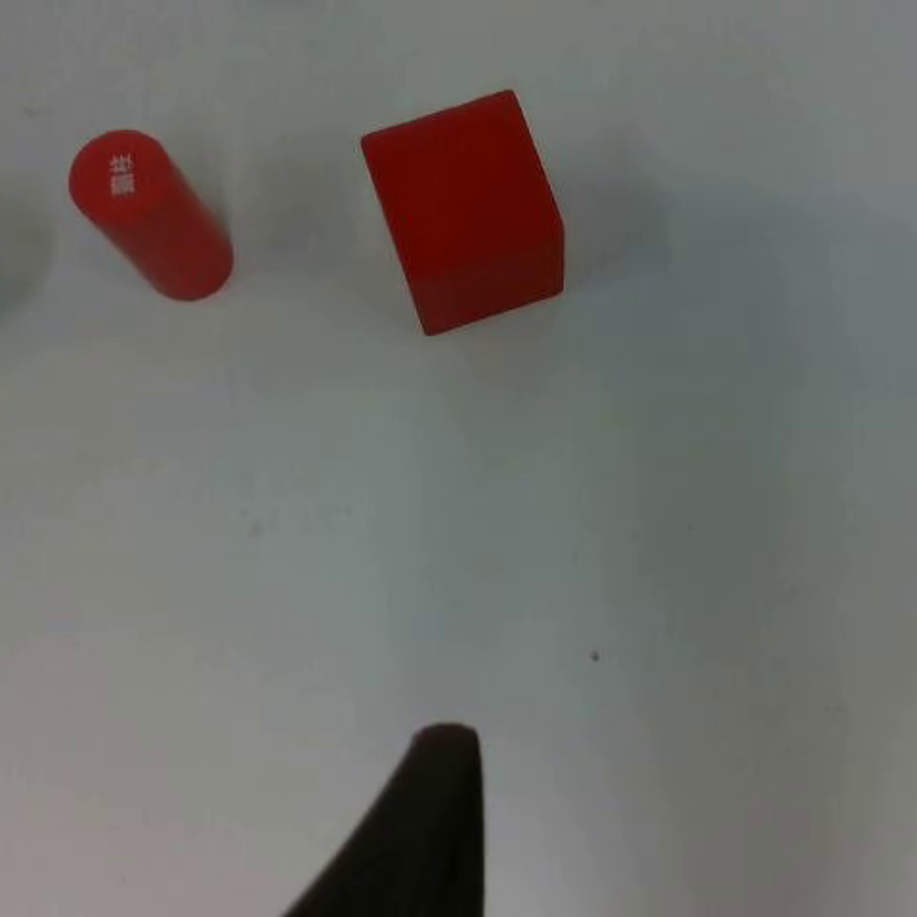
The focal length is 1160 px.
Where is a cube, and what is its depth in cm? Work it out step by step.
Location: (463, 213)
Opposite edges: (437, 110), (503, 310)
Size in pixels = sqrt((503 - 437)^2 + (310 - 110)^2) = 211 px
True size: about 6.4 cm
Depth = focal length * true size / size in pixels = 1160 * 6.4 / 211 = 35.2 cm
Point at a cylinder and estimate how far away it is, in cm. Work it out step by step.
Location: (149, 214)
Opposite edges: (119, 248), (188, 183)
Size in pixels = sqrt((188 - 119)^2 + (248 - 183)^2) = 95 px
True size: about 2.8 cm
Depth = focal length * true size / size in pixels = 1160 * 2.8 / 95 = 34.2 cm
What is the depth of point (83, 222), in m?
0.395
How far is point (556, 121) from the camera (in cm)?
40.1
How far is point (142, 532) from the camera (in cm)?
36.7
